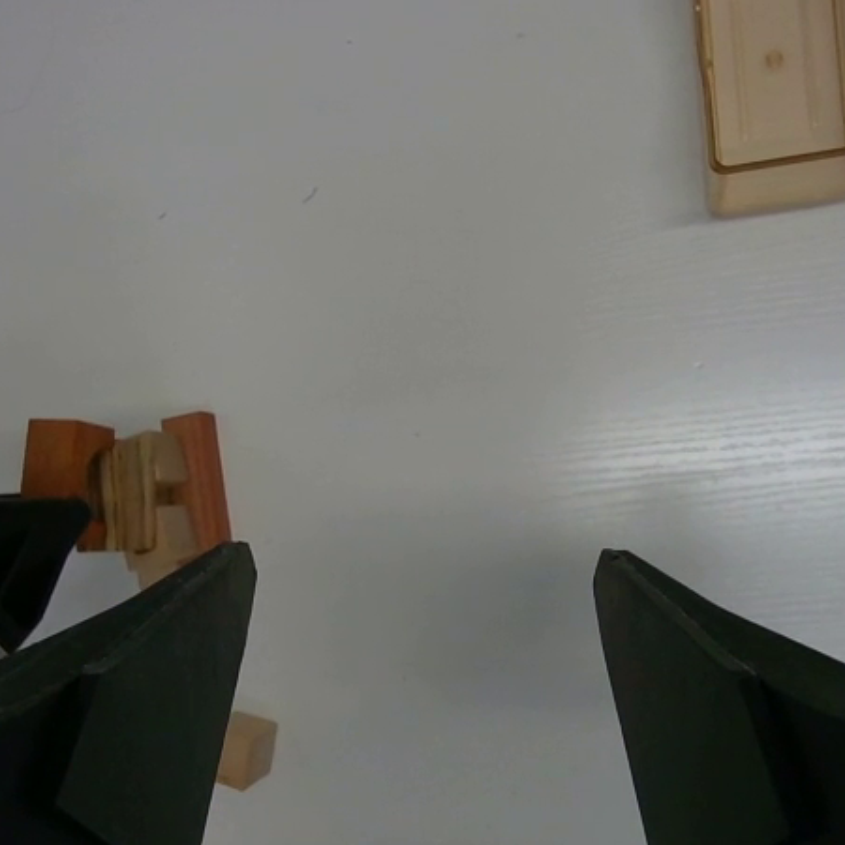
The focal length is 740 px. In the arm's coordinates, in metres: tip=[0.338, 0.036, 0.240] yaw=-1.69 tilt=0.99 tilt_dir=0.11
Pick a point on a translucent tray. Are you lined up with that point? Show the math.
Translucent tray: pixel (795, 102)
Going straight down, the gripper lands at: (576, 540)
Offset right in the picture ≈ 0.114 m
Offset up in the picture ≈ 0.216 m
Picture right, in the arm's axes = (cos(yaw), sin(yaw)) = (cos(-1.69), sin(-1.69)) = (-0.119, -0.993)
Picture up, in the arm's axes = (-sin(yaw), cos(yaw)) = (0.993, -0.119)
Move = offset right × picture right + offset up × picture up = 0.114 × (-0.119, -0.993) + 0.216 × (0.993, -0.119) = (0.201, -0.139) m
Goal = tip + move = (0.338, 0.036) + (0.201, -0.139) = (0.539, -0.103) m
Length of the move = √(0.201² + (-0.139)²) = 0.244 m
Lined up (within 0.02 m)? 0.244 ≥ 0.02, so no
